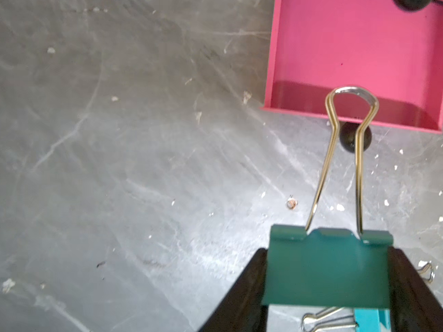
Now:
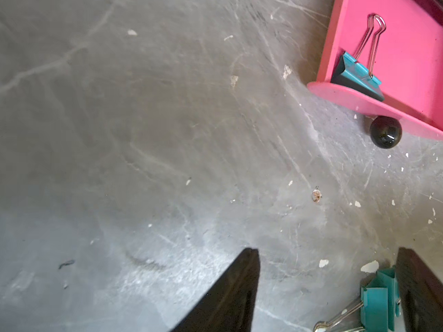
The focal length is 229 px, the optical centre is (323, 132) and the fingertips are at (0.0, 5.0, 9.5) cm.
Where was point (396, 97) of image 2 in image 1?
[377, 94]
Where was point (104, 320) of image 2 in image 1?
[130, 300]
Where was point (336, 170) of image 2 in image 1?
[311, 178]
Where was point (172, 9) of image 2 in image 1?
[139, 72]
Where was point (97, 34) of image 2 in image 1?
[92, 106]
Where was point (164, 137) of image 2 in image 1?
[149, 171]
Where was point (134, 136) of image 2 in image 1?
[129, 174]
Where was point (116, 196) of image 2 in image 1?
[124, 218]
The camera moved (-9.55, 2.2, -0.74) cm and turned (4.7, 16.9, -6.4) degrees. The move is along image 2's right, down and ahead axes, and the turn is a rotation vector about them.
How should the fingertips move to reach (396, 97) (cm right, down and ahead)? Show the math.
Same point in image 1: (377, 94)
Lens distortion: small
With the camera's turn undone = (377, 94) rotated by (-4.7, -16.9, 6.4) degrees = (311, 116)
Disparity in x = 311 - 396 = -85 px
Pixels from centre = 311 - 323 = -12 px
Depth = (focal length * move right - pixels from centre * move ahead) / disparity = (229 * (-9.55) - (-12) * (-0.74)) / (-85) = (-2186.95 - 8.88) / (-85) = -2195.83 / (-85) = 25.8 cm
Right of the camera ≈ 8.3 cm
Down from the camera ≈ -3.7 cm
From the fingertips = (right, down, depth) - fingertips = (8.3, -3.7, 25.8) - (0.0, 5.0, 9.5) = (8.3, -8.7, 16.3) cm
Is that point where the fingertips would close? no
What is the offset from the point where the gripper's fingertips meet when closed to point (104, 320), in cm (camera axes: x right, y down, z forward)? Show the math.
Same point in image 1: (130, 300)
Lens distortion: small
With the camera's turn undone = (130, 300) rotated by (-4.7, -16.9, 6.4) degrees = (-93, 377)
Disparity in x = -93 - 104 = -197 px
Pixels from centre = -93 - 323 = -416 px
Depth = (focal length * move right - pixels from centre * move ahead) / disparity = (229 * (-9.55) - (-416) * (-0.74)) / (-197) = (-2186.95 - 307.84) / (-197) = -2494.79 / (-197) = 12.7 cm
Right of the camera ≈ -12.2 cm
Down from the camera ≈ 9.8 cm
From the fingertips = (right, down, depth) - fingertips = (-12.2, 9.8, 12.7) - (0.0, 5.0, 9.5) = (-12.2, 4.8, 3.2) cm
Is that point where the fingertips would close? no
